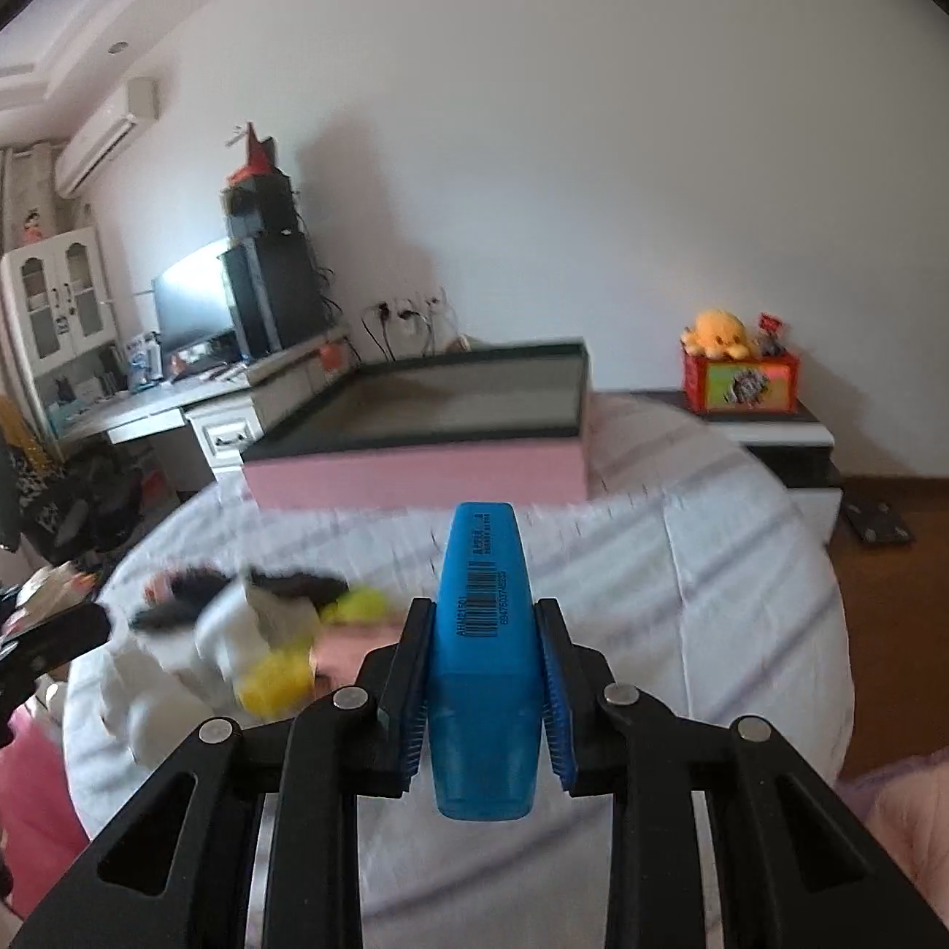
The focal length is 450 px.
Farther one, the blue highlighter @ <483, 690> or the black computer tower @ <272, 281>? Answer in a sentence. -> In this photo, of the blue highlighter @ <483, 690> and the black computer tower @ <272, 281>, the more distant one is the black computer tower.
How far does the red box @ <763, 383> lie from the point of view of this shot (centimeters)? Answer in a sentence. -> The image puts the red box @ <763, 383> at a depth of 102.1 centimetres.
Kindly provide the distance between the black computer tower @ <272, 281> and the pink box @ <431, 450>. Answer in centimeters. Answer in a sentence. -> The straight-line distance between the black computer tower @ <272, 281> and the pink box @ <431, 450> is 115.8 centimetres.
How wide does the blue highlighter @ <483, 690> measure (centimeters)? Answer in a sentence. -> To fit around the blue highlighter @ <483, 690>, the fingers should spread 2.5 centimetres.
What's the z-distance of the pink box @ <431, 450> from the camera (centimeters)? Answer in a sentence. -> The image puts the pink box @ <431, 450> at a depth of 30.2 centimetres.
